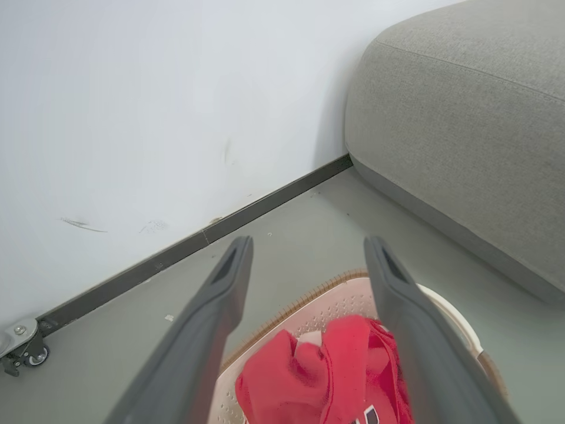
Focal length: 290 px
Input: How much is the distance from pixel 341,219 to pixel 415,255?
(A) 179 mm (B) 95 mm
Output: A
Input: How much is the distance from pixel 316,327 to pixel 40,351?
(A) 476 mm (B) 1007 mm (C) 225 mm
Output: A
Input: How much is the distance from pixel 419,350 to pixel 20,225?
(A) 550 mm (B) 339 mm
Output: A
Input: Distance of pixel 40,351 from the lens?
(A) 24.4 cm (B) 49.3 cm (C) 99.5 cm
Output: B
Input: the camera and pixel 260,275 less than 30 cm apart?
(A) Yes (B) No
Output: B
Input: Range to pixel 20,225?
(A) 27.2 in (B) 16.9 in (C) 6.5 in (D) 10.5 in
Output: B
